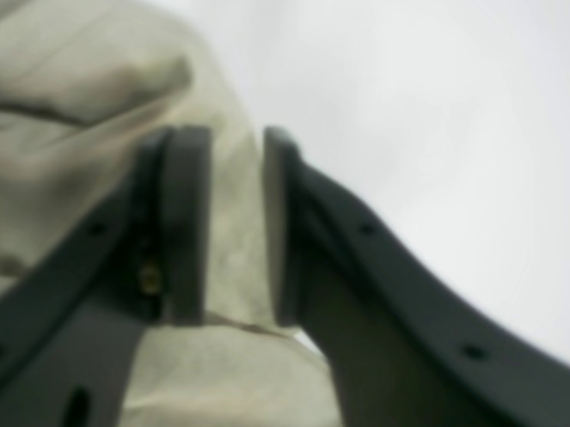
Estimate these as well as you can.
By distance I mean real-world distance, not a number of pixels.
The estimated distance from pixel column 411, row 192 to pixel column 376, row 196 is 1.9 centimeters.
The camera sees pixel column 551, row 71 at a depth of 25.9 centimeters.
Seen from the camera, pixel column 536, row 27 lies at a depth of 25.9 centimeters.
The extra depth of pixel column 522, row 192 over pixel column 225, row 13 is 4.9 centimeters.
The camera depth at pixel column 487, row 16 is 25.0 centimeters.
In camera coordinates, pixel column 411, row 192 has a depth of 23.0 centimeters.
